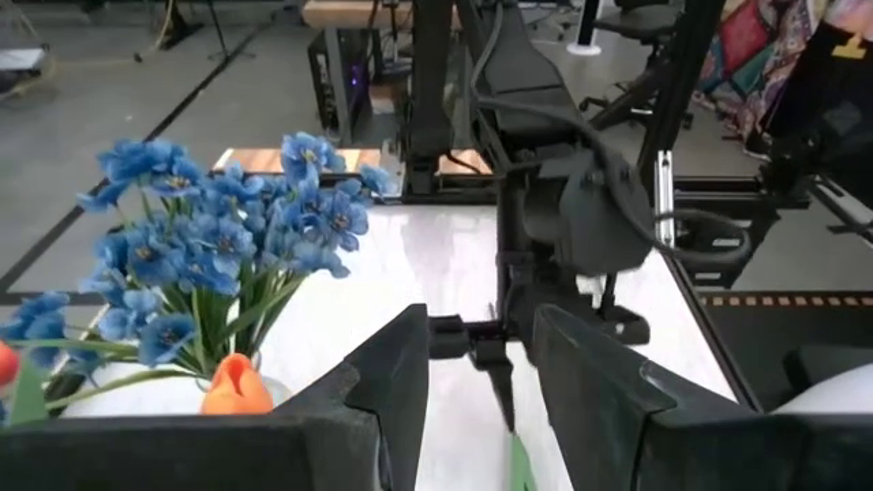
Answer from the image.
**Question:** move needed by the fingertips to reach the leaf located at (29,409), gripper frame
Use centimetres. Answer in JSON. Positive means right and down and forward.
**Answer:** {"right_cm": -16.8, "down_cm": 6.0, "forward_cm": 4.0}

